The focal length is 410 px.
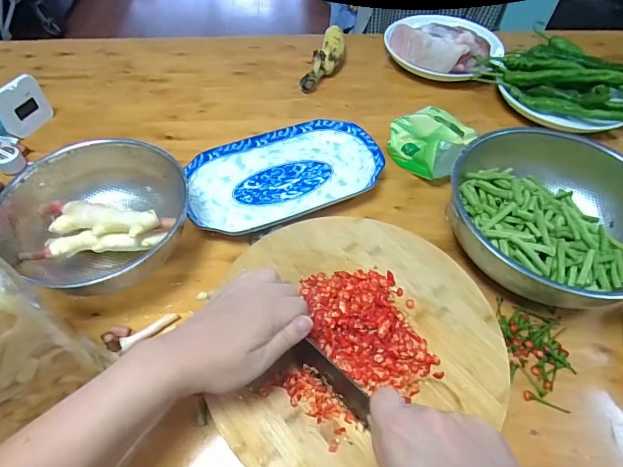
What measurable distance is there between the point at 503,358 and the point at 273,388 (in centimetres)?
24.4

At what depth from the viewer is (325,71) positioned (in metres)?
0.730

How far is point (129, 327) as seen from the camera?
1.490 ft

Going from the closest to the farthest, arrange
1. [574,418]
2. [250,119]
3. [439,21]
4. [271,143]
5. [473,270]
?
1. [574,418]
2. [473,270]
3. [271,143]
4. [250,119]
5. [439,21]

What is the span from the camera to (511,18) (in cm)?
176.0

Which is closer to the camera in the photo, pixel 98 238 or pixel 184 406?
pixel 184 406

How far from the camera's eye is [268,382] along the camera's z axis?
1.341ft

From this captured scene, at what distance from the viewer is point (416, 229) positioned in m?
0.557

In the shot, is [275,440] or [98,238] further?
[98,238]

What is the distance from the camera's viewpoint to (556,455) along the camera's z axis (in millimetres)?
404

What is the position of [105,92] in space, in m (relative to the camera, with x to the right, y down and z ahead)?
(-0.358, -0.245, 0.693)

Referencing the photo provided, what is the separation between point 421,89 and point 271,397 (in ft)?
1.916

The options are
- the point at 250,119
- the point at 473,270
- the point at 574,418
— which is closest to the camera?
the point at 574,418

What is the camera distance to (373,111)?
2.294ft

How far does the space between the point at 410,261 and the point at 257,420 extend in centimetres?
25.2

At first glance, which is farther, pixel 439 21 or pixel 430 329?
pixel 439 21

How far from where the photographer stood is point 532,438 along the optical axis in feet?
1.351

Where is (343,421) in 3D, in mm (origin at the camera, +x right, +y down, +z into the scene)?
(30, 182, 395)

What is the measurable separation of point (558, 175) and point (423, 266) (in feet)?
0.879

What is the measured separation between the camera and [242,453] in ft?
1.230

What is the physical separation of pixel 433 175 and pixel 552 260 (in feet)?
0.604

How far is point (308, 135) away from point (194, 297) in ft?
0.991

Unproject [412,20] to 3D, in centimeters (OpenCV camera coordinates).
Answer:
(19.0, -40.6, 78.6)
